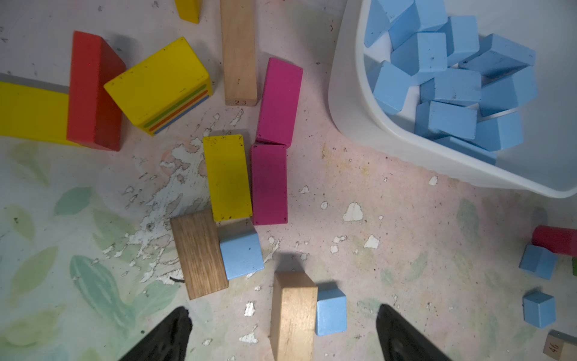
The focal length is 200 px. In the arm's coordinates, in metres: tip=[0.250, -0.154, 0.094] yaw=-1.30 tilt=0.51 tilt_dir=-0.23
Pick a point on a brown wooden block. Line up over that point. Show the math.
Brown wooden block: at (197, 252)
Where the gripper would land: (259, 258)
Offset right in the image ≈ -0.047 m
Offset up in the image ≈ 0.008 m
Image right, in the arm's axes = (cos(yaw), sin(yaw)) = (cos(-1.30), sin(-1.30)) = (0.267, -0.964)
Image up, in the arm's axes = (-sin(yaw), cos(yaw)) = (0.964, 0.267)
Move = offset right × image right + offset up × image up = -0.047 × (0.267, -0.964) + 0.008 × (0.964, 0.267) = (-0.005, 0.047) m
New position = tip + move = (0.250, -0.154) + (-0.005, 0.047) = (0.245, -0.107) m
Length of the move = √((-0.005)² + 0.047²) = 0.047 m
Lined up already (within 0.02 m)? 0.047 ≥ 0.02, so no
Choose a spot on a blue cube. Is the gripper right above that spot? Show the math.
Blue cube: at (330, 311)
Where the gripper would land: (259, 258)
Offset right in the image ≈ 0.062 m
Offset up in the image ≈ -0.049 m
Image right, in the arm's axes = (cos(yaw), sin(yaw)) = (cos(-1.30), sin(-1.30)) = (0.267, -0.964)
Image up, in the arm's axes = (-sin(yaw), cos(yaw)) = (0.964, 0.267)
Move = offset right × image right + offset up × image up = 0.062 × (0.267, -0.964) + (-0.049) × (0.964, 0.267) = (-0.031, -0.073) m
New position = tip + move = (0.250, -0.154) + (-0.031, -0.073) = (0.219, -0.227) m
Length of the move = √((-0.031)² + (-0.073)²) = 0.079 m
Lined up (within 0.02 m)? 0.079 ≥ 0.02, so no
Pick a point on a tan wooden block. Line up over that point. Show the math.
Tan wooden block: at (293, 315)
Where the gripper would land: (259, 258)
Offset right in the image ≈ 0.023 m
Offset up in the image ≈ -0.040 m
Image right, in the arm's axes = (cos(yaw), sin(yaw)) = (cos(-1.30), sin(-1.30)) = (0.267, -0.964)
Image up, in the arm's axes = (-sin(yaw), cos(yaw)) = (0.964, 0.267)
Move = offset right × image right + offset up × image up = 0.023 × (0.267, -0.964) + (-0.040) × (0.964, 0.267) = (-0.032, -0.033) m
New position = tip + move = (0.250, -0.154) + (-0.032, -0.033) = (0.218, -0.187) m
Length of the move = √((-0.032)² + (-0.033)²) = 0.046 m
Lined up already (within 0.02 m)? 0.046 ≥ 0.02, so no
